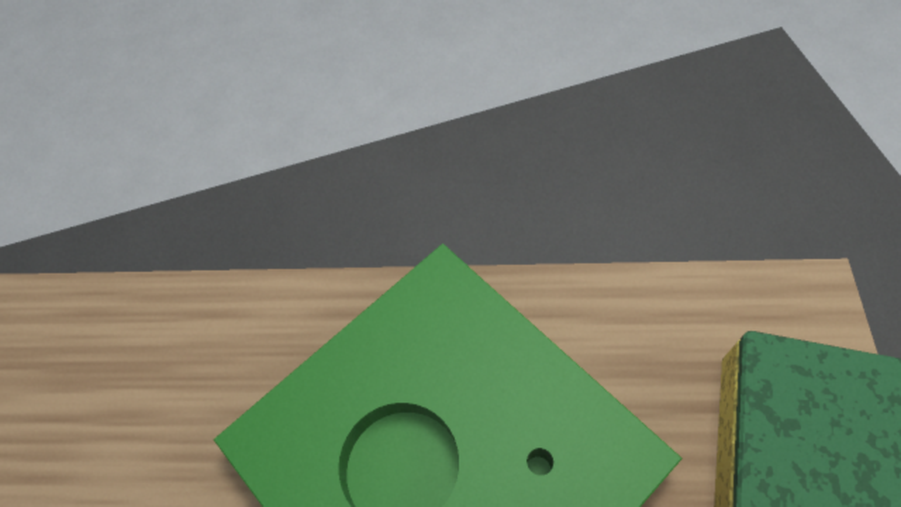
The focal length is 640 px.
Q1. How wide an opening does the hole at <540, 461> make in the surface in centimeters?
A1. 0.9 centimetres.

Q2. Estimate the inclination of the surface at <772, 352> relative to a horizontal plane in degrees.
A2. 0 deg.

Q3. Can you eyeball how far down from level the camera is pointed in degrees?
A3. 61 deg.

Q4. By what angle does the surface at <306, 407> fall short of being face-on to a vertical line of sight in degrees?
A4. 0 deg.

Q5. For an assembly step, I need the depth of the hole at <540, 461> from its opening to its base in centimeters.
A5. 1.5 centimetres.

